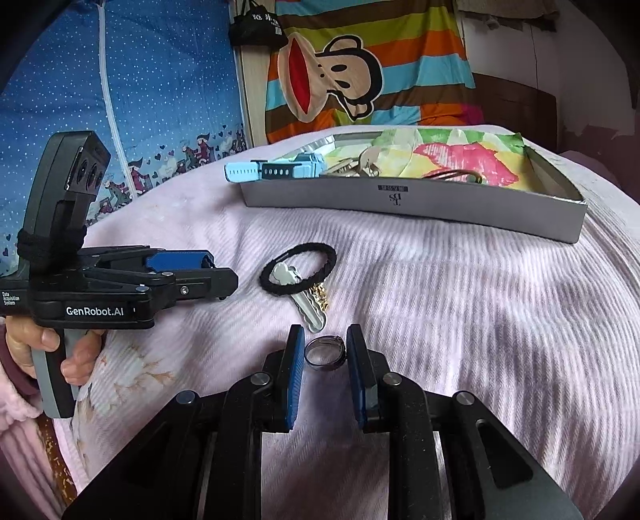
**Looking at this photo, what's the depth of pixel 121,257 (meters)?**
The depth is 0.139 m.

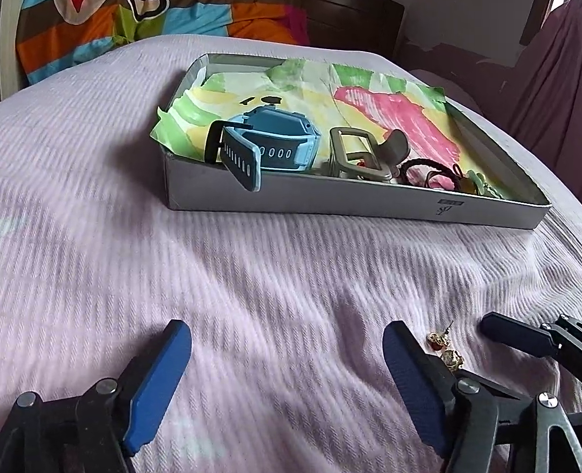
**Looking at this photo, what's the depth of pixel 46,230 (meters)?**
The depth is 0.103 m.

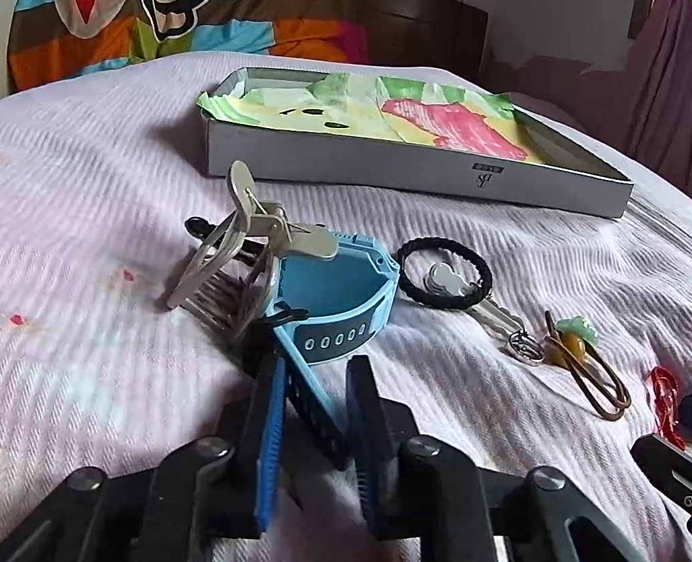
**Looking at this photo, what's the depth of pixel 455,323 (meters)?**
The depth is 0.174 m.

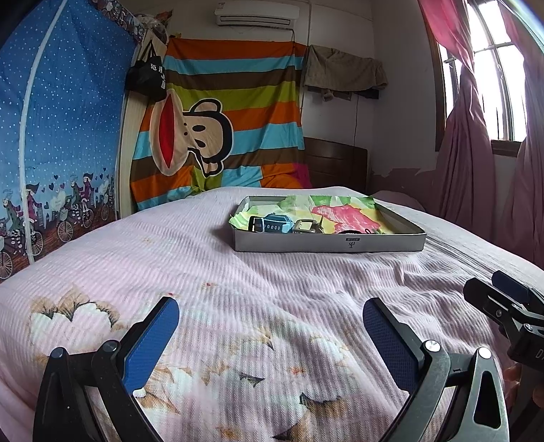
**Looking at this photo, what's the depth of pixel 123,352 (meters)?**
The depth is 0.056 m.

